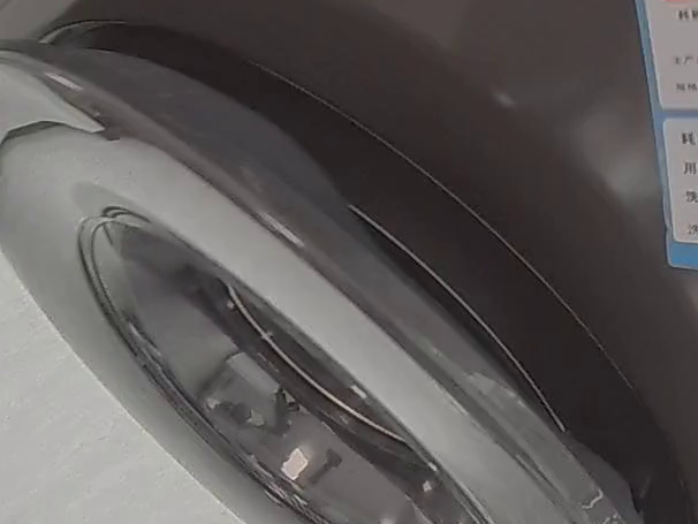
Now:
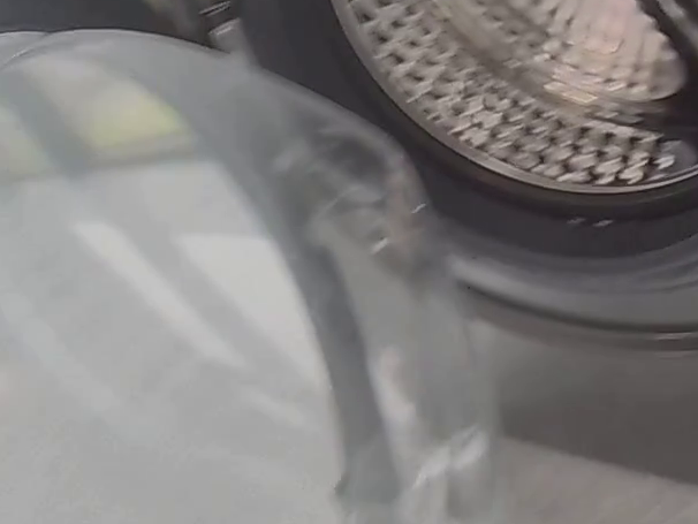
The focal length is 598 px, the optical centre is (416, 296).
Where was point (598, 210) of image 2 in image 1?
[422, 482]
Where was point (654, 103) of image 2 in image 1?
hidden
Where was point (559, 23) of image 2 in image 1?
hidden
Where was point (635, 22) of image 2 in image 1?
hidden
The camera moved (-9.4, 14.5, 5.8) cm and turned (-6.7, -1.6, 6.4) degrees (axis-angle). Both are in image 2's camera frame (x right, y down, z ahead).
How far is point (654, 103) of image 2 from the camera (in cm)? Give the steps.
Same point in image 1: hidden, so can't triangulate
Depth by eye ≈ 54.1 cm
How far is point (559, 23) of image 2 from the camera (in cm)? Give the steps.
Same point in image 1: hidden, so can't triangulate
Depth by eye ≈ 53.4 cm
